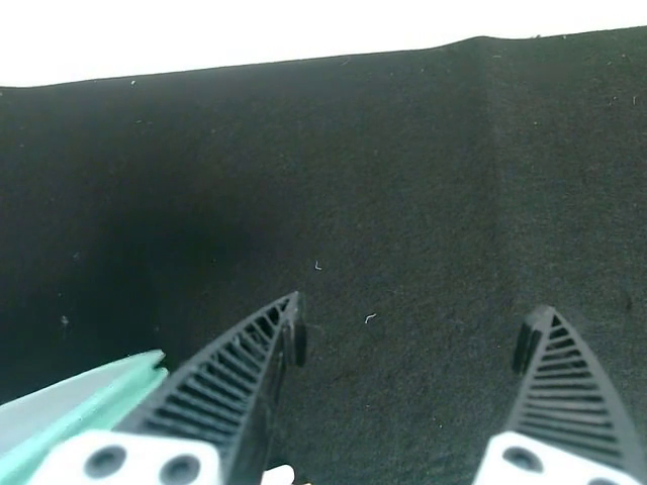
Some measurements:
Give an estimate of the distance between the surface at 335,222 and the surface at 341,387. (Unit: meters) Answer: 0.114 m
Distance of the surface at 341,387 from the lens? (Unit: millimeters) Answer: 297 mm
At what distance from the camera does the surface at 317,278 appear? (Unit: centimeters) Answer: 32.4 cm
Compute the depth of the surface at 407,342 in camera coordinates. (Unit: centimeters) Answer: 30.0 cm
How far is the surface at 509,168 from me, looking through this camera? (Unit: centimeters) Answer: 32.8 cm
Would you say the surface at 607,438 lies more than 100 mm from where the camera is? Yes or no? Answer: no
